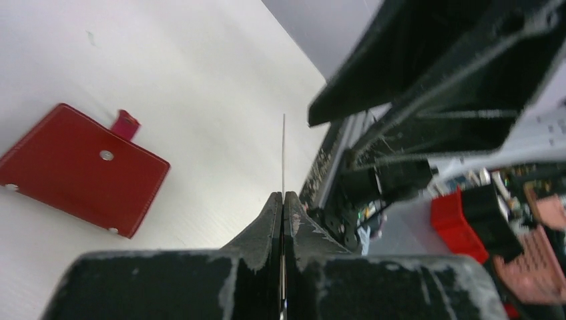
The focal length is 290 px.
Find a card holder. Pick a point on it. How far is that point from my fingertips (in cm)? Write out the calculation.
Where the fingertips would meet: pixel (283, 197), depth ≈ 14.9 cm
Card holder: pixel (75, 166), depth ≈ 22.8 cm
Ahead = object depth − fingertip depth = 22.8 − 14.9 = 7.9 cm
Right of the fingertips ≈ -16.7 cm
Down from the fingertips ≈ -1.4 cm
Straight-line distance = √(ahead² + right² + down²) = √(7.9² + (-16.7)² + (-1.4)²) = 18.5 cm
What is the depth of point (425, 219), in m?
0.721
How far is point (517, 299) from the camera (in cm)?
107.5
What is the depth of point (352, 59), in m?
0.152
